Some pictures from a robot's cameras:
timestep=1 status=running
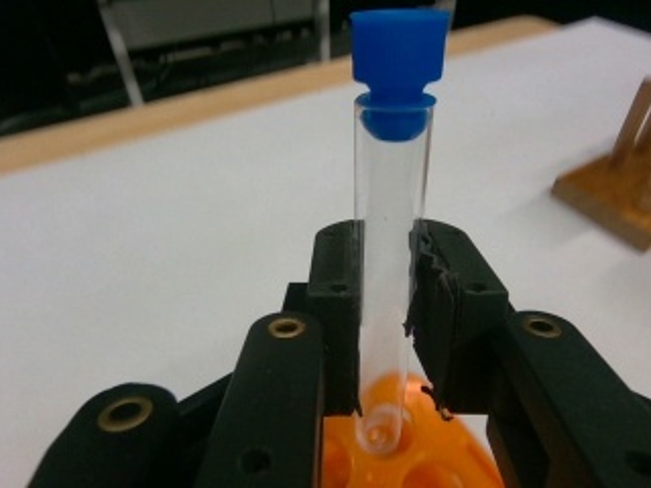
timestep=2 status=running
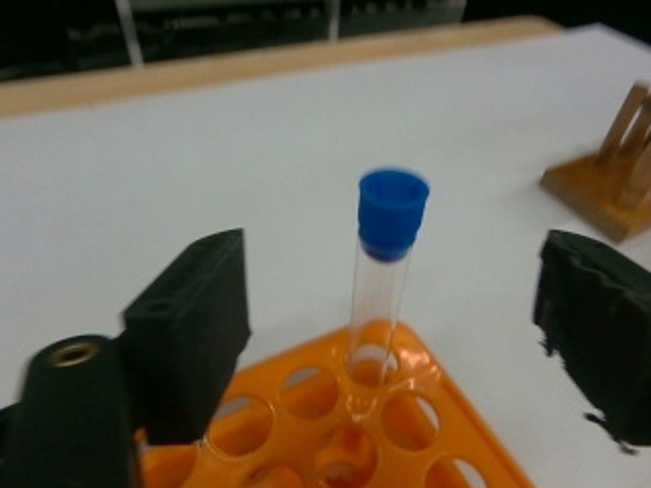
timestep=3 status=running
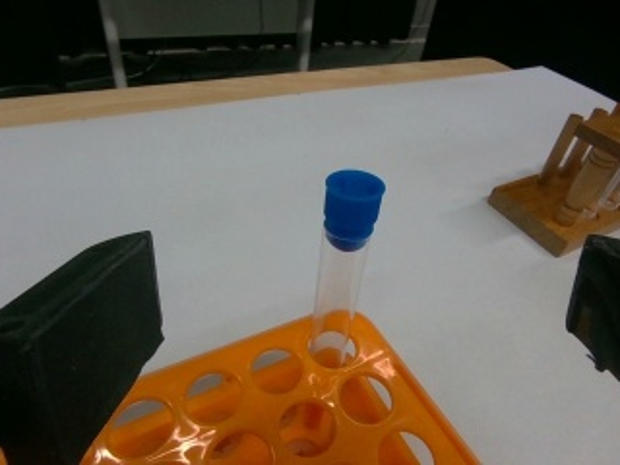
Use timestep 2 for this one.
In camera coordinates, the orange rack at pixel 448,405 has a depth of five inches.
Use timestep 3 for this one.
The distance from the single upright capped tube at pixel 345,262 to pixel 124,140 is eleven inches.
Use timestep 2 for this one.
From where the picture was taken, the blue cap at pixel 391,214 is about four inches away.
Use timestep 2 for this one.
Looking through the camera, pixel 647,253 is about ten inches away.
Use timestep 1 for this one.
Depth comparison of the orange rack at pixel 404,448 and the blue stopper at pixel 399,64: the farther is the orange rack.
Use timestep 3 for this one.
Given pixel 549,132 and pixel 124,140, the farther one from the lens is pixel 549,132.
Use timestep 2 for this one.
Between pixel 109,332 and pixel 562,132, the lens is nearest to pixel 109,332.
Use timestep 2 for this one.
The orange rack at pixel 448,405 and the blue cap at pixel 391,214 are three inches apart.
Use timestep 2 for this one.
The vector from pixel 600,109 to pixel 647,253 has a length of eight inches.
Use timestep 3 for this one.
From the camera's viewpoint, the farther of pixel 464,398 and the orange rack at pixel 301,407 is pixel 464,398.
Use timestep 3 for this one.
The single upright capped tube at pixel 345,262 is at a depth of five inches.
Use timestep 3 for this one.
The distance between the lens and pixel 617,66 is thirty-seven inches.
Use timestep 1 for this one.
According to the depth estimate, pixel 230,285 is nine inches from the camera.
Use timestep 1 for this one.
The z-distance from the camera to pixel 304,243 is ten inches.
